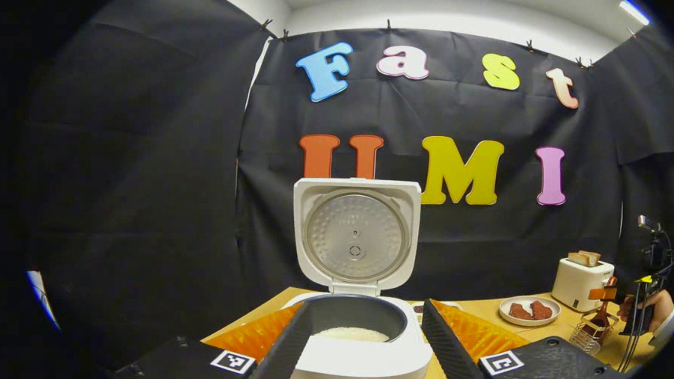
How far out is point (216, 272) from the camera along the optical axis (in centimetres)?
78.5

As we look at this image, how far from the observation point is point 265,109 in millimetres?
946

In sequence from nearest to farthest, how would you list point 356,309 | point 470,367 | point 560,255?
1. point 470,367
2. point 356,309
3. point 560,255

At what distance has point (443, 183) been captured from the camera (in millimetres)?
804

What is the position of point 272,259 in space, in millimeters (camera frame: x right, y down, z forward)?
(-261, 303, 881)

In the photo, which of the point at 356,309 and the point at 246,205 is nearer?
the point at 356,309

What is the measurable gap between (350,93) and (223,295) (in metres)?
1.042

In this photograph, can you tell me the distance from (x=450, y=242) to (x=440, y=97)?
638mm

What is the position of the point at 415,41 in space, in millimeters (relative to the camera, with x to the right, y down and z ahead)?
(321, -789, 862)

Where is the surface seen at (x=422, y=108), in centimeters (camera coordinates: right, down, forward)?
(31.3, -35.7, 82.5)

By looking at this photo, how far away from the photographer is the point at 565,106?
2.092 ft

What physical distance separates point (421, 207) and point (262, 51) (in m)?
1.138

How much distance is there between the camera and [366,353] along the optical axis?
18.1cm

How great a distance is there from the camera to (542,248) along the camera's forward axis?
26.32 inches

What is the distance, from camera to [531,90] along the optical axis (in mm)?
694

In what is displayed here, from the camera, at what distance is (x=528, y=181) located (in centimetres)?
71.4

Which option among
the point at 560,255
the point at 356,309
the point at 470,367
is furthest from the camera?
the point at 560,255

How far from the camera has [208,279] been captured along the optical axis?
29.33 inches

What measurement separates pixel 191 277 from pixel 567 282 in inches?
48.29

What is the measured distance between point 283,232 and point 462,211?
0.675 metres

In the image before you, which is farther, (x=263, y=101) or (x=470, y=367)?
(x=263, y=101)

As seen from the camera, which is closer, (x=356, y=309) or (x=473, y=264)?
(x=356, y=309)

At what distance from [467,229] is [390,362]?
74.4 cm
